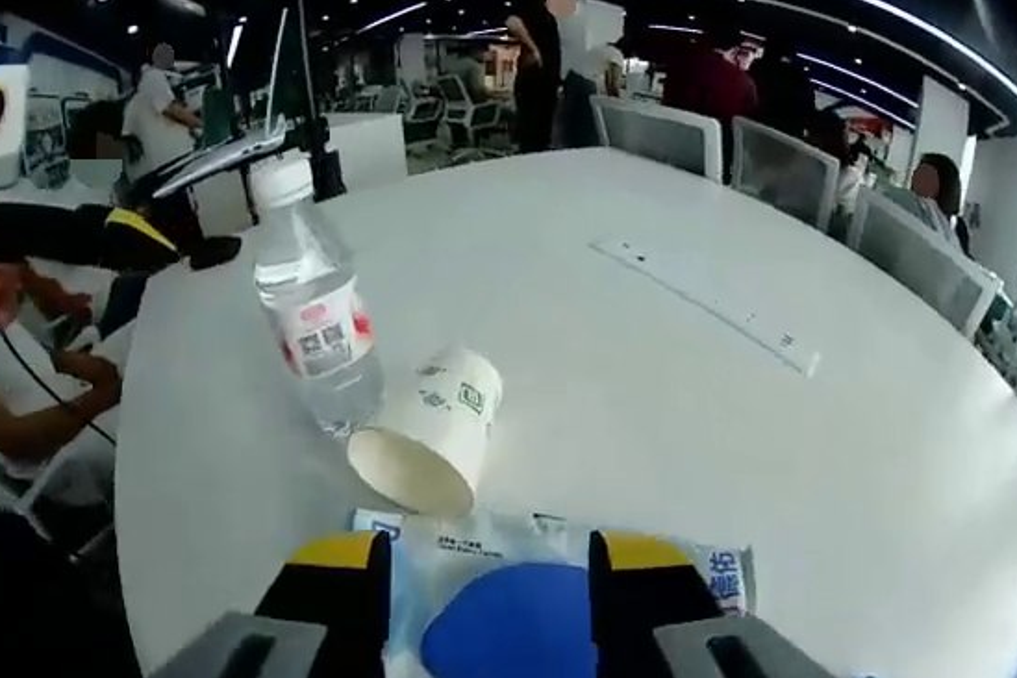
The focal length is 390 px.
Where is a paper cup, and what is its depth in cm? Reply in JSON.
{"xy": [421, 452], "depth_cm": 20.1}
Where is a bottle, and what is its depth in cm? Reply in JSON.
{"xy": [306, 278], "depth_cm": 18.7}
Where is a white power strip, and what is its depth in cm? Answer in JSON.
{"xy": [684, 282], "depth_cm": 42.9}
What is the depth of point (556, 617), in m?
0.164
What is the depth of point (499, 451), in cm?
26.3
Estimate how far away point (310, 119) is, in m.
0.698
